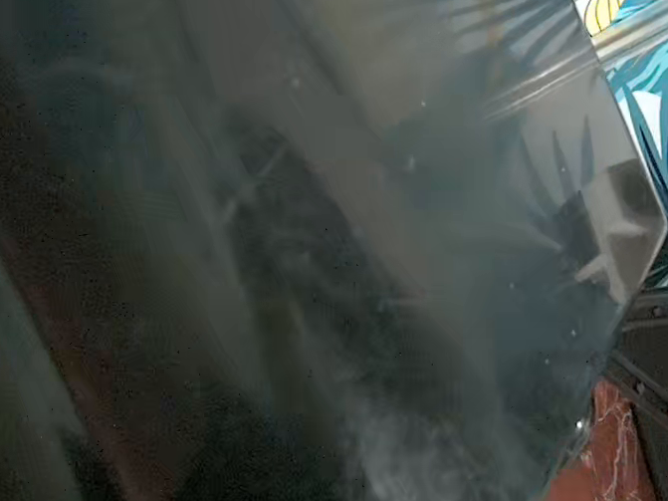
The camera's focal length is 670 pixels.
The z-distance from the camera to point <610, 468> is 52.9 cm.
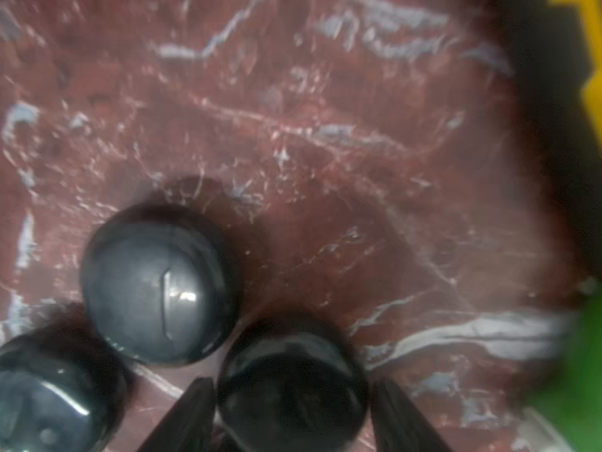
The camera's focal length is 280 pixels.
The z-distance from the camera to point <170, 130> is 8.9 cm.
